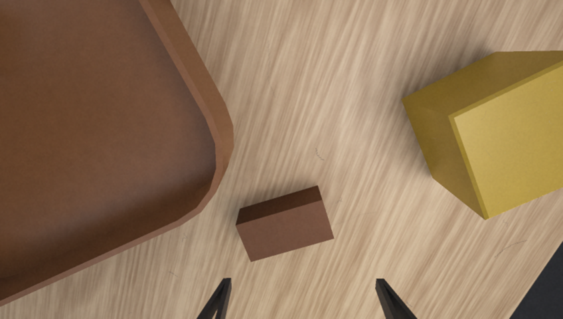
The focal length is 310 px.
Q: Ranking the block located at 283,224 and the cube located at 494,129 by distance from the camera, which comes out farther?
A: The block
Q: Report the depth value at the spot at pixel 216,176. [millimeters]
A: 138 millimeters
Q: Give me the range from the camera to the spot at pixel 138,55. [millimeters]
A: 151 millimeters
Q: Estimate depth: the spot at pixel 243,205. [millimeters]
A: 181 millimeters
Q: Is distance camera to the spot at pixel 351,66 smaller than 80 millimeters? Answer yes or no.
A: No
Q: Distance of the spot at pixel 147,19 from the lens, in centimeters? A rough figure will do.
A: 15 centimeters
